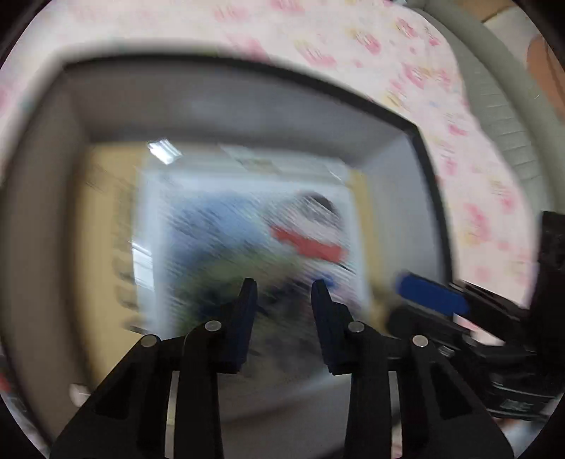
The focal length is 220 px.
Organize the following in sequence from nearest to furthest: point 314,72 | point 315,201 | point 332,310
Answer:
point 332,310
point 315,201
point 314,72

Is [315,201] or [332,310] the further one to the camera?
[315,201]

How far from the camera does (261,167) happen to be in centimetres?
17.1

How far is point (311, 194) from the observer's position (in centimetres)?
17.8

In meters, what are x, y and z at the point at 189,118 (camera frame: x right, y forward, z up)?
(-0.062, 0.126, 0.077)

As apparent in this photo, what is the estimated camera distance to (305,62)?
275mm

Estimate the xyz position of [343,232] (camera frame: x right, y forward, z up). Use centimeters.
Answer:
(5.4, 18.0, -0.1)

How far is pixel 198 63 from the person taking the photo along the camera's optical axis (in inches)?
3.26

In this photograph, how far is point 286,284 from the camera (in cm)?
14.8

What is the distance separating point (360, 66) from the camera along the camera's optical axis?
0.324 meters

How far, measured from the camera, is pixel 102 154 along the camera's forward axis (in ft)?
0.377

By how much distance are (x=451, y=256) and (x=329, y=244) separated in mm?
123

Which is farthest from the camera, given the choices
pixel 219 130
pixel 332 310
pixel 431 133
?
pixel 431 133

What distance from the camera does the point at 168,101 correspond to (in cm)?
10.4

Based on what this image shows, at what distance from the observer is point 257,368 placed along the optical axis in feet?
0.411

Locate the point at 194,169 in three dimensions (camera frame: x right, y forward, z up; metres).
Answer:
(-0.062, 0.144, 0.044)

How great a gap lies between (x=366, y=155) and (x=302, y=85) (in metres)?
0.122

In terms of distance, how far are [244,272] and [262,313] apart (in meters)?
0.030

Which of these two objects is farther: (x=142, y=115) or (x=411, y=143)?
(x=411, y=143)

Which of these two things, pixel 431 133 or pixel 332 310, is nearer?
pixel 332 310

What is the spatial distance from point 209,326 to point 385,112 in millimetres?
184

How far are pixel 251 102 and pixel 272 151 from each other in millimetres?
61

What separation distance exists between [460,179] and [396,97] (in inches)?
8.19
